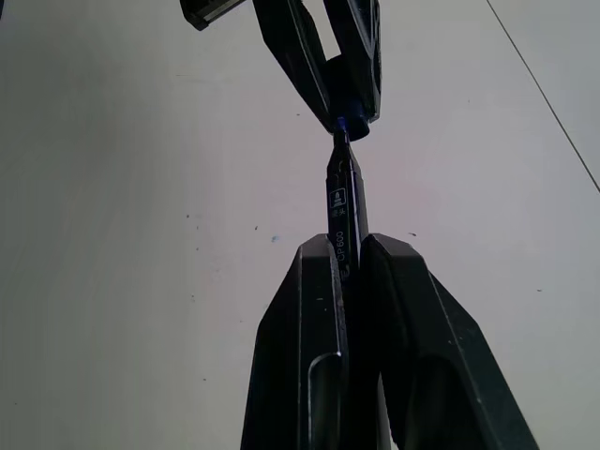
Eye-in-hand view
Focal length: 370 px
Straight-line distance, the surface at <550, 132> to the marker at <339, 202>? ~23.8 cm
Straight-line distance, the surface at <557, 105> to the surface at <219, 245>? ~26.7 cm
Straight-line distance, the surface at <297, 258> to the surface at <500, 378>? ~4.3 cm
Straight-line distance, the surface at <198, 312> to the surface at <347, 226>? ~12.7 cm
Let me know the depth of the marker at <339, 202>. ~10.5 cm
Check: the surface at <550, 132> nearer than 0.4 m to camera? yes
